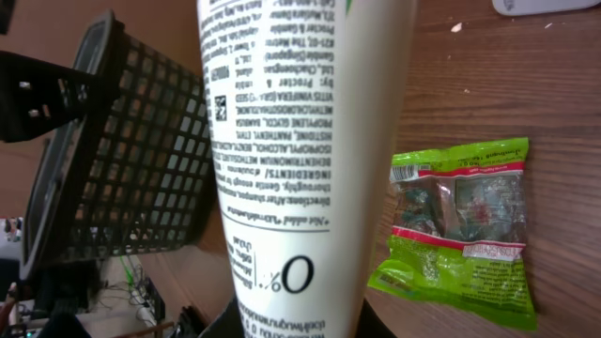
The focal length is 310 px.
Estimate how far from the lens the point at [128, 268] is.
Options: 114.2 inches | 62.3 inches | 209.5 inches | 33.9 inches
114.2 inches
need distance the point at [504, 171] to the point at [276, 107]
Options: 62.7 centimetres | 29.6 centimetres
29.6 centimetres
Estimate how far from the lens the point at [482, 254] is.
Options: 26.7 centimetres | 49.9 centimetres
26.7 centimetres
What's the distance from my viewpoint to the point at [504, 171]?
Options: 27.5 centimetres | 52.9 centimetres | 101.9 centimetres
27.5 centimetres
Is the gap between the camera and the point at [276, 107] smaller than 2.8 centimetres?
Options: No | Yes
No
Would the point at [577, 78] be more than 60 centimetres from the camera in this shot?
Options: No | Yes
No
